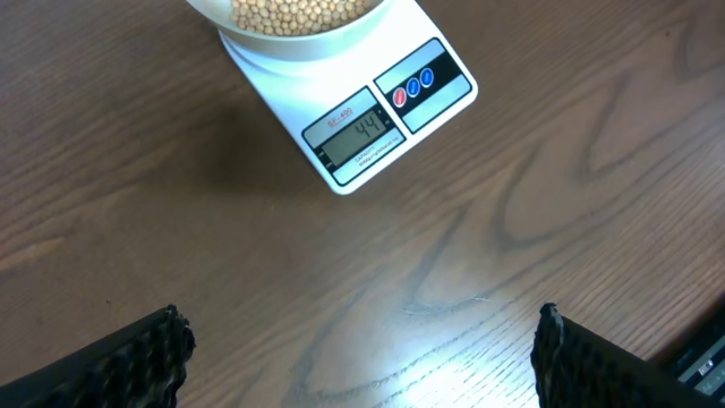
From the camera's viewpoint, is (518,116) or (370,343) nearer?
(370,343)

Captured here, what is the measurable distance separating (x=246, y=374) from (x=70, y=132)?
248mm

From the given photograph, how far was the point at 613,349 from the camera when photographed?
0.243 ft

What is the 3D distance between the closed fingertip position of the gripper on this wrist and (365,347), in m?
0.213

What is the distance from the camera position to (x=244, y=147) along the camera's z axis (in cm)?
30.9

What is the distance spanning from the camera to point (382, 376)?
0.953 ft

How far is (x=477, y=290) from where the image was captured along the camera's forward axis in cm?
30.2

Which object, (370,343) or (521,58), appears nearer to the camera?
(370,343)

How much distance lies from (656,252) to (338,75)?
308mm

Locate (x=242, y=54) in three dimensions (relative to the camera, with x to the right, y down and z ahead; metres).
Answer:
(-0.096, -0.117, 0.286)

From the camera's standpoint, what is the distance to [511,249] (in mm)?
307

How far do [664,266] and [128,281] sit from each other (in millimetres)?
445

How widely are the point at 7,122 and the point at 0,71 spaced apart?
1.79 inches

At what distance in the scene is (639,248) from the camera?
0.312m

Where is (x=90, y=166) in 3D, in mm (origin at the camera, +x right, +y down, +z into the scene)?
(-229, -32, 302)

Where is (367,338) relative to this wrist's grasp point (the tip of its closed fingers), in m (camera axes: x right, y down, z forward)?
(0.002, 0.073, 0.199)

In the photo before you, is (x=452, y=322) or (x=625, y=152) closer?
(x=452, y=322)

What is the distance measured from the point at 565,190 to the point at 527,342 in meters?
0.132

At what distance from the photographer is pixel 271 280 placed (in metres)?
0.296

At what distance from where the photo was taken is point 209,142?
12.15 inches

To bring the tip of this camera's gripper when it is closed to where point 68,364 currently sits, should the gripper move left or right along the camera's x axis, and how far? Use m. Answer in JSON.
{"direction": "left", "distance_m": 0.051}

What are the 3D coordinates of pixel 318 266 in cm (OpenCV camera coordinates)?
(-3.8, 5.1, 29.9)

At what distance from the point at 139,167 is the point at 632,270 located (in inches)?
16.66

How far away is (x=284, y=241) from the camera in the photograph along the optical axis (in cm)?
30.1

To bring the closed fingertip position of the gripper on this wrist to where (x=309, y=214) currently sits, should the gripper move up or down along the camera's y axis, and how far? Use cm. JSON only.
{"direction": "up", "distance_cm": 2.5}
